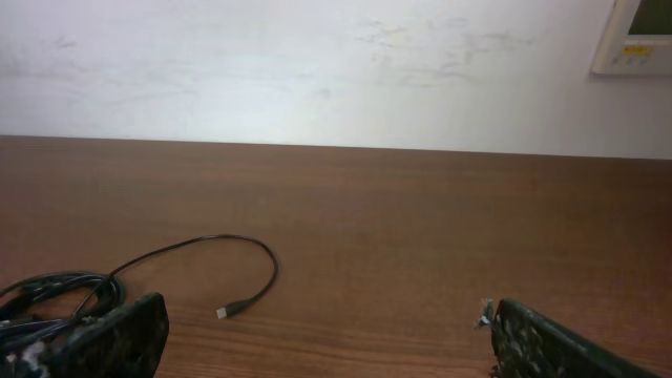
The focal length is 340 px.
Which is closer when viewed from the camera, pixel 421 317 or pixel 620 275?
pixel 421 317

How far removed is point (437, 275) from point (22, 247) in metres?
0.460

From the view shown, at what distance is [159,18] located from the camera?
551 millimetres

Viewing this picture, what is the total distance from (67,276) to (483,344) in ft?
1.280

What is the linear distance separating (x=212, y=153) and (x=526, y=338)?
0.597 m

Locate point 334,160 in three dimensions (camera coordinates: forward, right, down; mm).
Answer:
(578, 2, -47)

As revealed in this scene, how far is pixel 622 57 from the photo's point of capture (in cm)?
49.7

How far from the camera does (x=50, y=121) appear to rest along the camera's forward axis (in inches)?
26.21

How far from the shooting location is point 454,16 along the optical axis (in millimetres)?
504

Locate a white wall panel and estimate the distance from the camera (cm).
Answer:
(635,38), 48.4 cm

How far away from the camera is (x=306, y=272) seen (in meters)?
0.347

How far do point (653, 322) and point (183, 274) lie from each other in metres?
0.433

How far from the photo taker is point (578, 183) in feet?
1.657

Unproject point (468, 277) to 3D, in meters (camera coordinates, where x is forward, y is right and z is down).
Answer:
(0.340, 0.136, 0.090)

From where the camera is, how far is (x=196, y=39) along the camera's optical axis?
56.1 cm

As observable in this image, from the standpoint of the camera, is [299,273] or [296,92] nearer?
[299,273]

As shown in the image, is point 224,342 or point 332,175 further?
point 332,175

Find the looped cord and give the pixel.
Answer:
(191, 243)

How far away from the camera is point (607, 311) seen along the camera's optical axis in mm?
302
